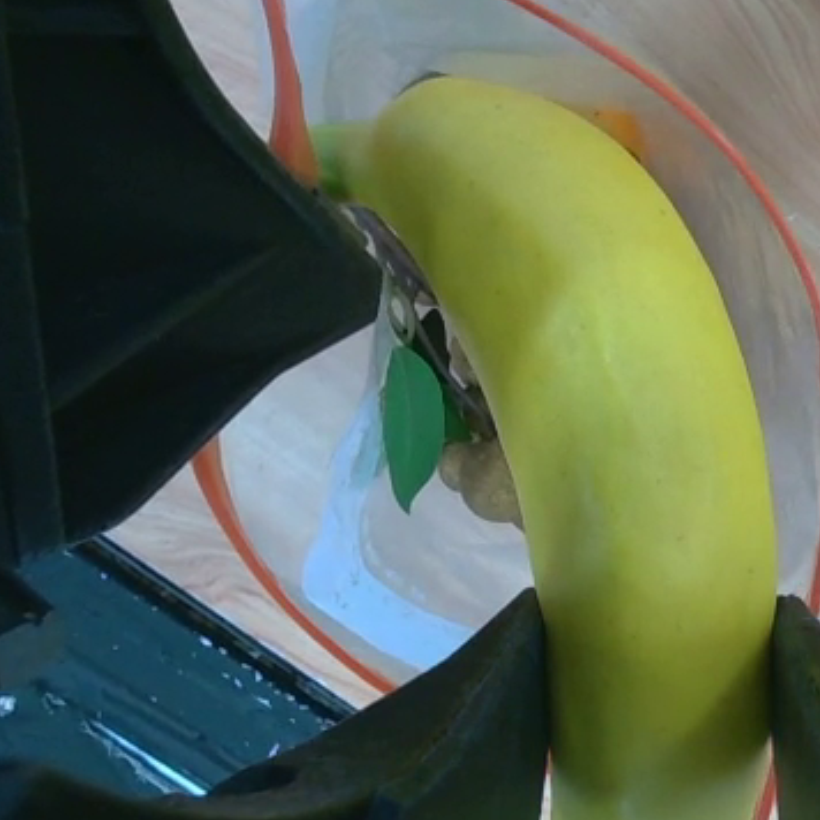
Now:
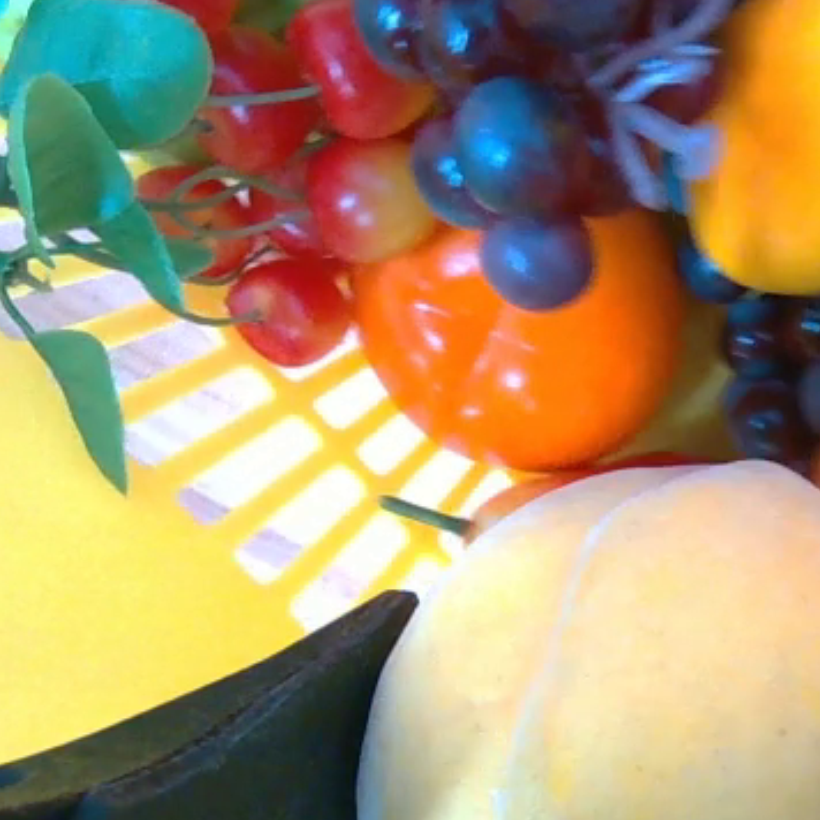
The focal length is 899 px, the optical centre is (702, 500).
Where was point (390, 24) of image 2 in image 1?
out of view
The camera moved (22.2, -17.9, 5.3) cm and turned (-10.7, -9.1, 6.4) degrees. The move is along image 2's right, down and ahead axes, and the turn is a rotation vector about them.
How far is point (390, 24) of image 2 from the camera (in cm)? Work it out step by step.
In image 1: out of view, so can't triangulate
Estimated depth ≈ 13.6 cm
